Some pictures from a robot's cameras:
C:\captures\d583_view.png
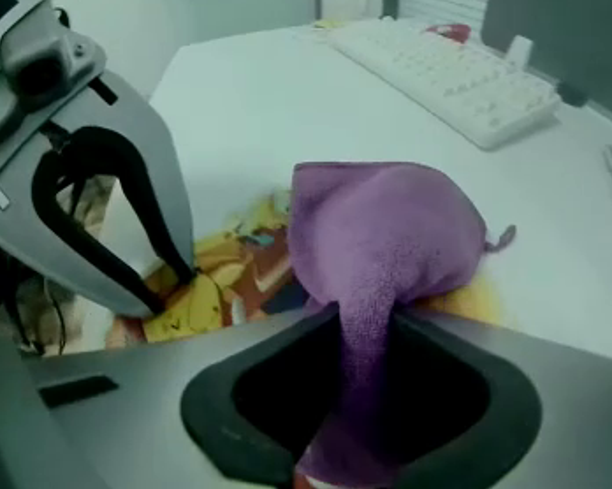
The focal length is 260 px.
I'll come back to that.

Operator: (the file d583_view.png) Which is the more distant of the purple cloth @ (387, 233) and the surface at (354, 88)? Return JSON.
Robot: {"value": "surface at (354, 88)"}
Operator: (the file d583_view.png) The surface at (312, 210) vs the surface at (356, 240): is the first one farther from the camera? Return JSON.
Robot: {"value": true}
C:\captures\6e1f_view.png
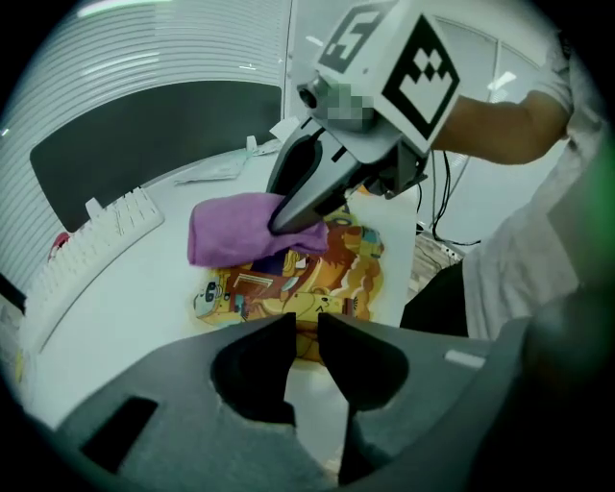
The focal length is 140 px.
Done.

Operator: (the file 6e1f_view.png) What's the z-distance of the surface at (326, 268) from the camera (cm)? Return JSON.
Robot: {"value_cm": 15.0}
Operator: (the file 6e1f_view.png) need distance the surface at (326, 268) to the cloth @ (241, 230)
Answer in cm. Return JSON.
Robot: {"value_cm": 9.3}
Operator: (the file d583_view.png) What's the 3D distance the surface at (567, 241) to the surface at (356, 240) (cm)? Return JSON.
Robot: {"value_cm": 15.8}
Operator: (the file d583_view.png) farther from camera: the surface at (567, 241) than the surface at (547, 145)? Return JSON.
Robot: {"value": false}
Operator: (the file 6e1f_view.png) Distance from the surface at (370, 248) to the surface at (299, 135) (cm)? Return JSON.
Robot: {"value_cm": 15.1}
